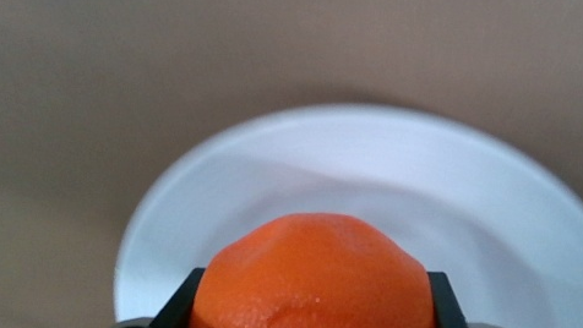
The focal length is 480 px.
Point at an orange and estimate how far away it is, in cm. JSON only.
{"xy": [314, 323], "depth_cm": 11.5}
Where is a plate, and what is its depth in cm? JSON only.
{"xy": [534, 268], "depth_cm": 19.1}
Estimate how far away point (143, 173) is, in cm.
22.0
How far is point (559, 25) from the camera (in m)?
0.175
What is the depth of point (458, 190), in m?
0.186
